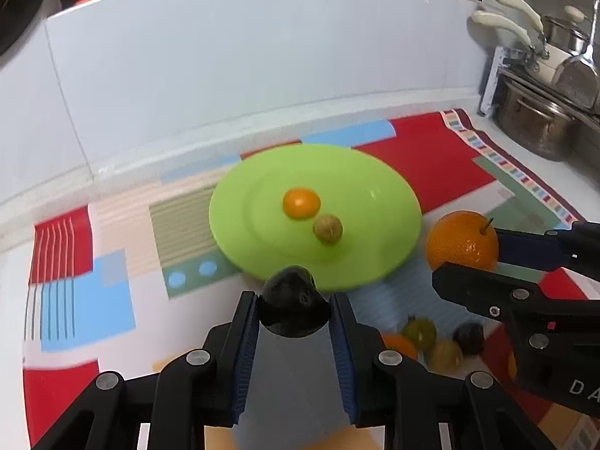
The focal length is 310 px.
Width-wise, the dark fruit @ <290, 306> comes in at 1.0in.
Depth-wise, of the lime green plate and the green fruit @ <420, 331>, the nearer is the green fruit.
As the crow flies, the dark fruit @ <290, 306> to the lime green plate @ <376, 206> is 9.3in.
